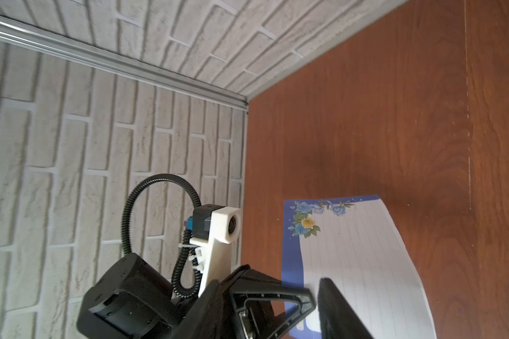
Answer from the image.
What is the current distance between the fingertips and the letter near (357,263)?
about 145 mm

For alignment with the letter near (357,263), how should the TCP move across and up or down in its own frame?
right by 87 mm, down by 81 mm

